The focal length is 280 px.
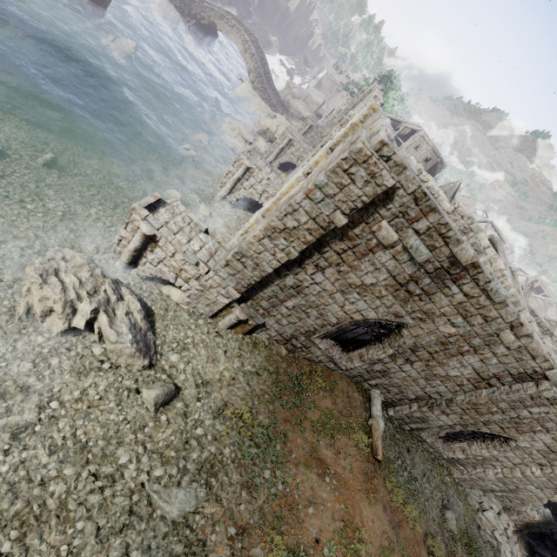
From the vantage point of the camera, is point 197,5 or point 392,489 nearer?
point 392,489

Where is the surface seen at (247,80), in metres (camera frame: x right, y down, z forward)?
(-4.54, -29.10, 40.94)

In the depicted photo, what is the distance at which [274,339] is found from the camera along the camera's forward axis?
1145cm

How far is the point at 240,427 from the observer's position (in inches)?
348

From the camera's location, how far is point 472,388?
33.5 ft

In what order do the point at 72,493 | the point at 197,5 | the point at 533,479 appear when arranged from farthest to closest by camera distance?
the point at 197,5 > the point at 533,479 > the point at 72,493

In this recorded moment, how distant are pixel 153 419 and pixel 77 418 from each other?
1.88 metres

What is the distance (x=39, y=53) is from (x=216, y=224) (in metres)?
14.4

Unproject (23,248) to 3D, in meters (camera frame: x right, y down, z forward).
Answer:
(-8.70, -1.03, 9.52)

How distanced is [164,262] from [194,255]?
50.7 inches

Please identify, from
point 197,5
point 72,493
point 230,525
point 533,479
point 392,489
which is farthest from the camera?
point 197,5

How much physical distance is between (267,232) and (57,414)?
733 centimetres

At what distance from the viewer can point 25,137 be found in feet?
41.1

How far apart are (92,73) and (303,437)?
25.1 m

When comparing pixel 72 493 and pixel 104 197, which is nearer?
pixel 72 493

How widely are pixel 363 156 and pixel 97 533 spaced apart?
1039 centimetres

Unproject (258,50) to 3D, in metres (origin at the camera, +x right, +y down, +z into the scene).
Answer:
(-2.59, -30.20, 36.81)

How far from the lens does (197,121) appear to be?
2386 cm

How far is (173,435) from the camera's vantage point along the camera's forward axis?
797 centimetres

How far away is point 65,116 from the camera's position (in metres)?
15.0

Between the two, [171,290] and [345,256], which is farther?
[171,290]

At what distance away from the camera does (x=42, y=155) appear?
493 inches

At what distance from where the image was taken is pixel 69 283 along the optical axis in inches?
336
